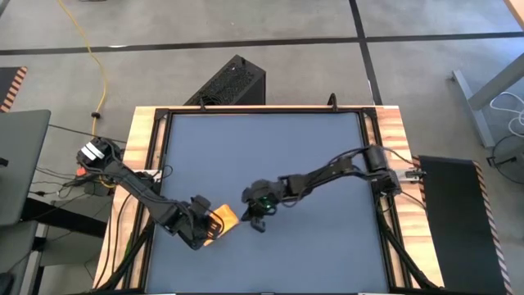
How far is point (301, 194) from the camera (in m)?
0.808
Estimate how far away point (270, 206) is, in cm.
86.8
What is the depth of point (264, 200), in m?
0.857
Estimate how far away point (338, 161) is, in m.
0.722
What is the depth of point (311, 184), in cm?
77.6
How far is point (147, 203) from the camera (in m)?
0.705
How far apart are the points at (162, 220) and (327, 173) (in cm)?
47.9
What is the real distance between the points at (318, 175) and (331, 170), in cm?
4.7
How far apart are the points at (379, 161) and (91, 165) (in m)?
0.756
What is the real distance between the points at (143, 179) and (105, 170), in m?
0.244
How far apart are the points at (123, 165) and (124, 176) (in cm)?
3.0
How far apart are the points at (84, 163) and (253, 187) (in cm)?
52.6
